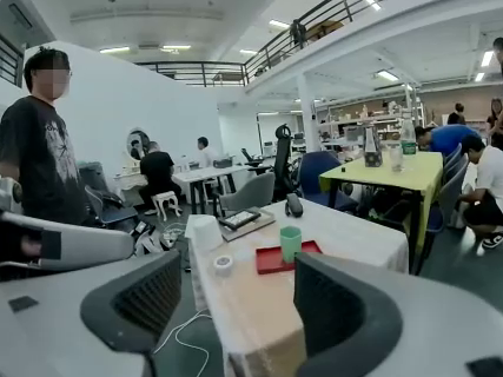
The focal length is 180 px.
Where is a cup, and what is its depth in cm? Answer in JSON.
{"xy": [289, 242], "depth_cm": 43.9}
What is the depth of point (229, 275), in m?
0.451
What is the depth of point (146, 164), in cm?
231.8
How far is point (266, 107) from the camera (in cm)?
582.8
